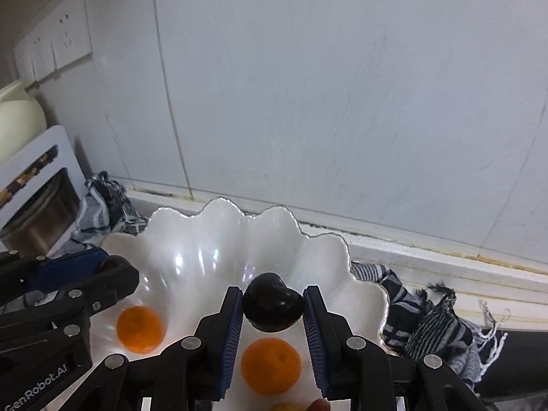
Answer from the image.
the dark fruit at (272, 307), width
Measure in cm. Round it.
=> Just about 3 centimetres.
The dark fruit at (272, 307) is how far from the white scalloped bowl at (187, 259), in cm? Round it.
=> The distance is about 17 centimetres.
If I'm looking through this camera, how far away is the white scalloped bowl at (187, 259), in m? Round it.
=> That's 0.26 metres.
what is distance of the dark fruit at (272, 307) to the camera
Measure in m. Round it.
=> It's roughly 0.11 metres from the lens.
